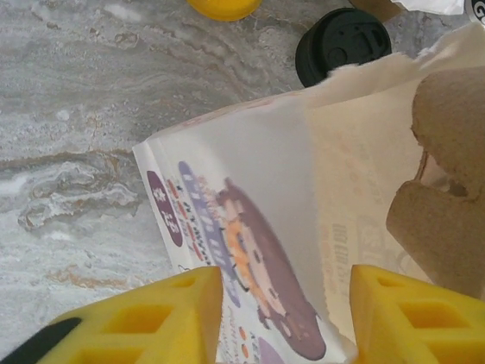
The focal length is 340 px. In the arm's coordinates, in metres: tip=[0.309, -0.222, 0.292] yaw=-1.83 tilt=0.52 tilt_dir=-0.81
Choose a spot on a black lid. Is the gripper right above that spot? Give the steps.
Black lid: pixel (343, 41)
Going straight down, the gripper lands at: (209, 189)
Error right in the picture ≈ 0.123 m
Error up in the picture ≈ 0.145 m
Picture right, in the arm's axes = (cos(yaw), sin(yaw)) = (cos(-1.83), sin(-1.83)) = (-0.256, -0.967)
Picture up, in the arm's axes = (-sin(yaw), cos(yaw)) = (0.967, -0.256)
Move = error right × picture right + error up × picture up = 0.123 × (-0.256, -0.967) + 0.145 × (0.967, -0.256) = (0.109, -0.156) m
Target = tip + move = (0.309, -0.222) + (0.109, -0.156) = (0.418, -0.378) m
Length of the move = √(0.109² + (-0.156)²) = 0.190 m
Lined up (within 0.02 m)? 0.190 ≥ 0.02, so no
